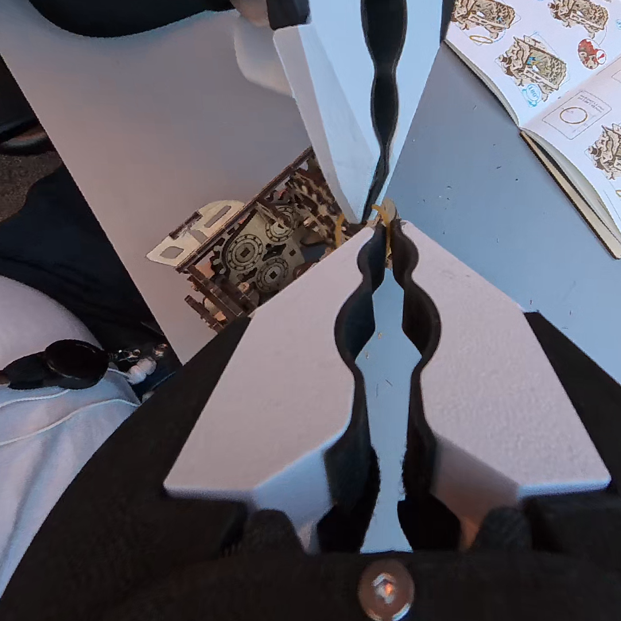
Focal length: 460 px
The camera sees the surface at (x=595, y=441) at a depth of 6.5 cm.
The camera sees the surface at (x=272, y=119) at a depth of 28.3 cm.
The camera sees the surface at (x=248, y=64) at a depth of 16.1 cm.
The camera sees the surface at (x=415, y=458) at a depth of 7.9 cm.
